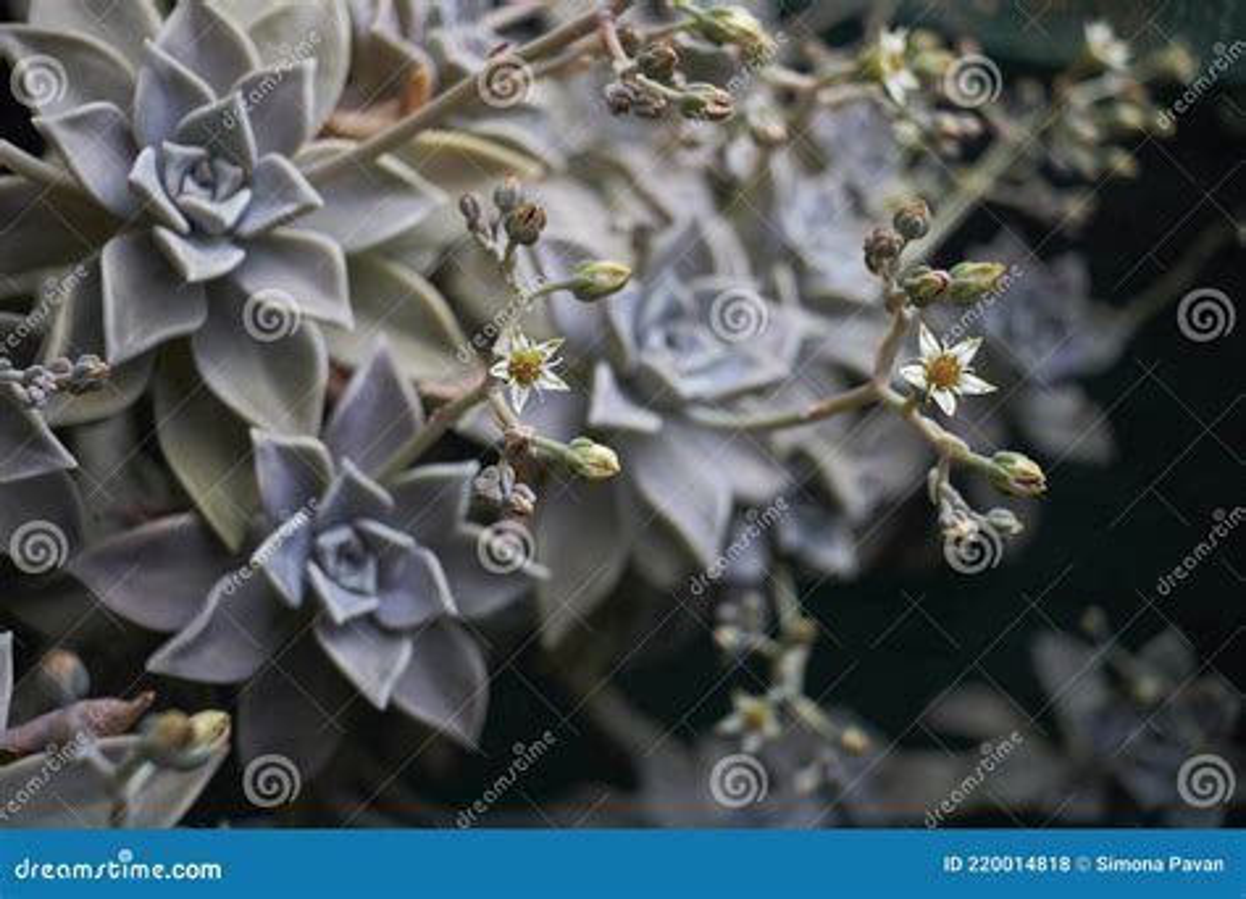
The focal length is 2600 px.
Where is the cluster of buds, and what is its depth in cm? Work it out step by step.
Position in the image: (666, 74)
Opposite edges: (605, 101), (763, 32)
Span in the image = √((763 - 605)² + (101 - 32)²) = 172 px
Physical span ≈ 3.2 cm
Depth = focal length × physical span / span in the image = 2600 × 3.2 / 172 = 48.4 cm
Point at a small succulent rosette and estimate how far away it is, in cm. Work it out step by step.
Position in the image: (324, 584)
Opposite edges: (124, 616), (529, 569)
Span in the image = √((529 - 124)² + (616 - 569)²) = 408 px
Physical span ≈ 7.9 cm
Depth = focal length × physical span / span in the image = 2600 × 7.9 / 408 = 50.3 cm
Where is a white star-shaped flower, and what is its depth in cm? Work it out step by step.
Position in the image: (945, 371)
Opposite edges: (918, 340), (989, 392)
Span in the image = √((989 - 918)² + (392 - 340)²) = 88 px
Physical span ≈ 1.6 cm
Depth = focal length × physical span / span in the image = 2600 × 1.6 / 88 = 47.3 cm
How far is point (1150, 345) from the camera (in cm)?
62.1
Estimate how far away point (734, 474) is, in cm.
55.6
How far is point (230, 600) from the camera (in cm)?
49.5
